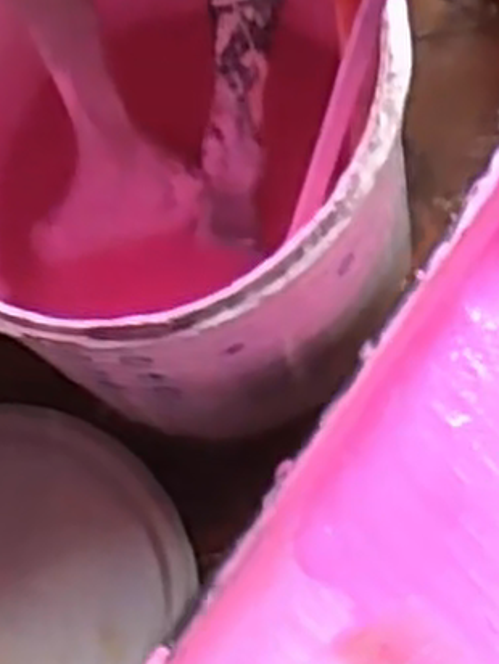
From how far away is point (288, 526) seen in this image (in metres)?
0.462

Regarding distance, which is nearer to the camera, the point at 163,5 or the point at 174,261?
the point at 163,5

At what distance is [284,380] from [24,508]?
0.132m

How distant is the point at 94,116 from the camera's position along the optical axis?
483 millimetres

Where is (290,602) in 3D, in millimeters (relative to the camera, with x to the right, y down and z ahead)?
(15, 103, 451)

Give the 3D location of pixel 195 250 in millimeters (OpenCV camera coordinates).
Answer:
(-22, -33, 516)

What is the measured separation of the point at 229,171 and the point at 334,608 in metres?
0.176

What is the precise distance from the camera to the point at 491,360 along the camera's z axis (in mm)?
488

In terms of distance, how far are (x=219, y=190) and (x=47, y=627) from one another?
204 millimetres

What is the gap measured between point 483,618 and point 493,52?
27.5 centimetres

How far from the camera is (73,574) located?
0.529 m

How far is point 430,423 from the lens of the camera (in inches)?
18.93

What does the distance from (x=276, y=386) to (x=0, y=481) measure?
0.135 meters

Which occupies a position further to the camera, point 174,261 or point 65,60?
point 174,261

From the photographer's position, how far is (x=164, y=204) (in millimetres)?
506

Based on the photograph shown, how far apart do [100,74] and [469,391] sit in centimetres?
18.7

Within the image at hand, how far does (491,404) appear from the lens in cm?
48.2

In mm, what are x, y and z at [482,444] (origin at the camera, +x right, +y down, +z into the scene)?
(93, 45, 476)

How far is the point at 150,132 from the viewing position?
490 mm

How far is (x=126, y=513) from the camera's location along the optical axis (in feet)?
1.751
